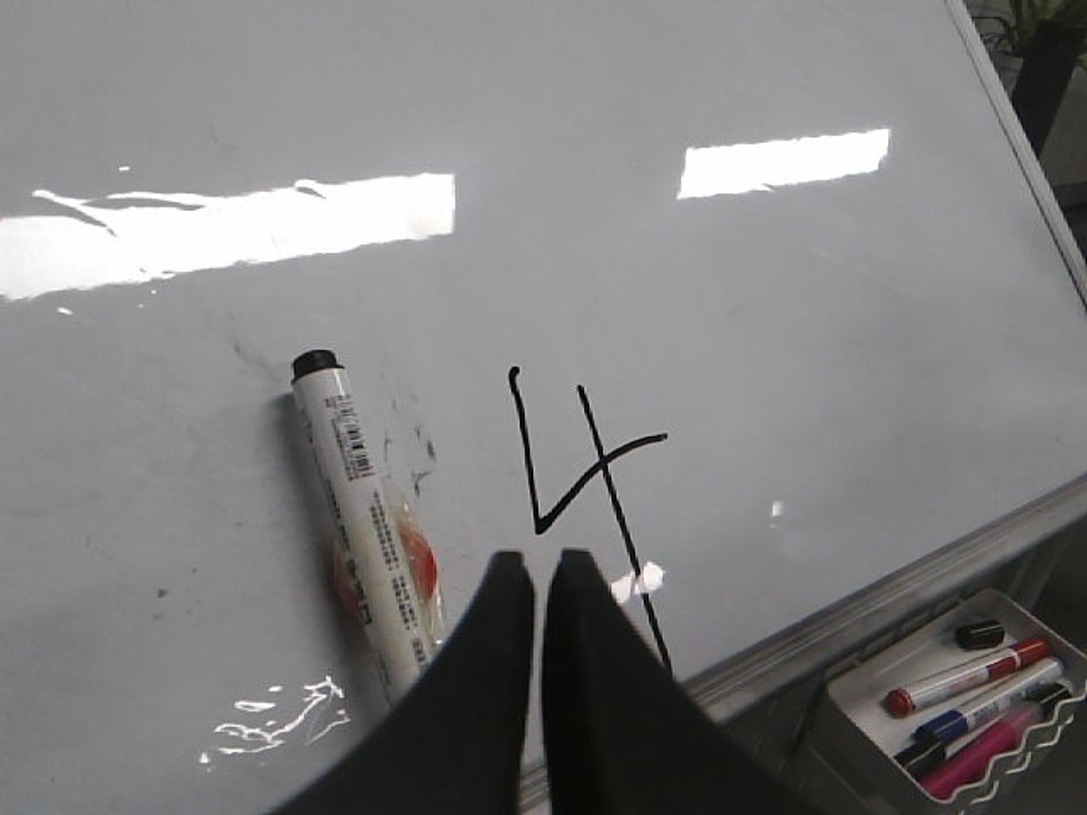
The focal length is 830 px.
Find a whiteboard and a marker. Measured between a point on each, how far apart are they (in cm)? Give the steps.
Whiteboard: pixel (753, 221), depth ≈ 39.7 cm
Marker: pixel (367, 535), depth ≈ 23.9 cm
Offset across the image ≈ 19.0 cm
Depth offset = 39.7 - 23.9 = 15.8 cm
Total distance = sqrt(offset across the image^2 + depth offset^2) = sqrt(19.0^2 + 15.8^2) = 24.7 cm
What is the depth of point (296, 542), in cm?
25.0
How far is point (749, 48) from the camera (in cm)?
43.4
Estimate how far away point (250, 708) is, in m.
0.232
